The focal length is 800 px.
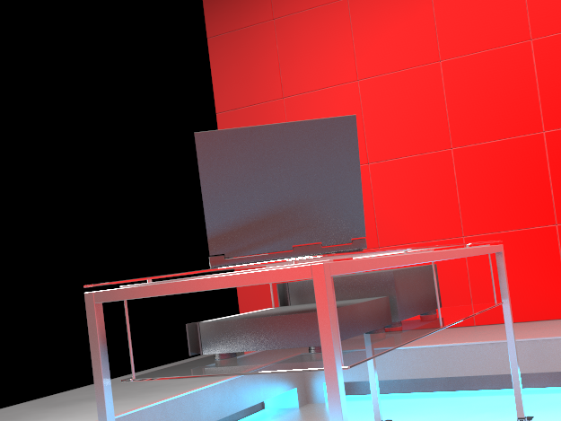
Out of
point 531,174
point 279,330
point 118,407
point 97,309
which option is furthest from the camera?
point 531,174

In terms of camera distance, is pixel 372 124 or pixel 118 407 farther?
pixel 372 124

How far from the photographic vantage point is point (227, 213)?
1.68 metres

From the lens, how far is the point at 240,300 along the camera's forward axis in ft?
16.7

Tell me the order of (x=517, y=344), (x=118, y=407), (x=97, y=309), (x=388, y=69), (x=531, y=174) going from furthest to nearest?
(x=388, y=69) > (x=531, y=174) > (x=517, y=344) > (x=118, y=407) > (x=97, y=309)

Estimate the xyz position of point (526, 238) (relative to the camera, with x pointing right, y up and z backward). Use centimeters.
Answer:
(133, -15, -430)

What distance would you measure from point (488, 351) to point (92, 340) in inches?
94.0

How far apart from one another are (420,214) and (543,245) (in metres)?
0.70

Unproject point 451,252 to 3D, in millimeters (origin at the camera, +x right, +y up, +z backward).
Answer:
(464, -115, -2167)

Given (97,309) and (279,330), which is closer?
(97,309)

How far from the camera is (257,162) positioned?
166cm

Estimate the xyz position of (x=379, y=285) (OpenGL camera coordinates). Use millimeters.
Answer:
(274, -210, -2209)

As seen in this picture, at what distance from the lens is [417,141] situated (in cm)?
458

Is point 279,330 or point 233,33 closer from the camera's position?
point 279,330

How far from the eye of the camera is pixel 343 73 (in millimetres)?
4799

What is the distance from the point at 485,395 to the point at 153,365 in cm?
172

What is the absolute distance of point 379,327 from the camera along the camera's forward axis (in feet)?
6.68

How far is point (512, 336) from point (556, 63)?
6.70 ft

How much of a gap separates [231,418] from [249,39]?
248 centimetres

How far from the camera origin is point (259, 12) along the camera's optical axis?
507 centimetres

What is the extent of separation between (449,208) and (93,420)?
252 cm

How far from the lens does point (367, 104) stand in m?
4.72

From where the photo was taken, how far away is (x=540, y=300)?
4256 millimetres
